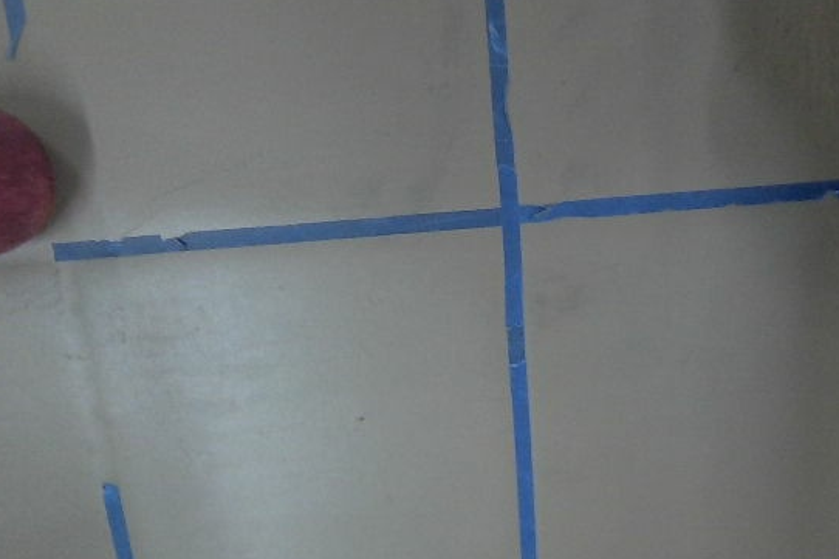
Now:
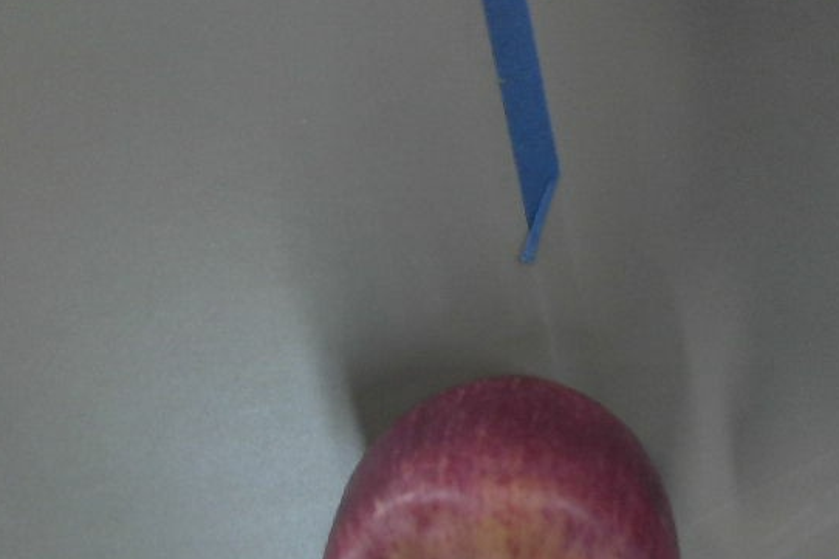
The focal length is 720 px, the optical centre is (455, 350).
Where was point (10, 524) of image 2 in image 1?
out of view
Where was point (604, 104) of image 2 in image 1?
[132, 73]
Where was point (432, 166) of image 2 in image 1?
[51, 93]
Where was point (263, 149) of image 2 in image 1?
out of view
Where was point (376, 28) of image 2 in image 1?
[26, 25]
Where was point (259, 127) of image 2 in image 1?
out of view
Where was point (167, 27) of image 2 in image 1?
out of view
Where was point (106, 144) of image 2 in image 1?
out of view
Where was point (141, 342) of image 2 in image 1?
out of view
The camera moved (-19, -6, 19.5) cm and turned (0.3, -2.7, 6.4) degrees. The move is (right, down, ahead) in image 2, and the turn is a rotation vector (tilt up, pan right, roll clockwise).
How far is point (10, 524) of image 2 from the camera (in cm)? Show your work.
Same point in image 1: out of view, so can't triangulate
Estimated depth ≈ 18.8 cm
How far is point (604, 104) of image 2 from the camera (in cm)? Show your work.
Same point in image 1: (132, 73)
Lens distortion: small
Corrected for the turn = (132, 73) rotated by (-0.3, 2.7, -6.4) degrees = (145, 118)
Disparity in x = 145 − 604 = -459 px
Pixels from centre = 145 − 455 = -310 px
Depth = (focal length × move right − pixels from centre × move ahead) / disparity = (720 × (-19) − (-310) × 19.5) / (-459) = (-13680 − (-6045)) / (-459) = -7635 / (-459) = 16.6 cm
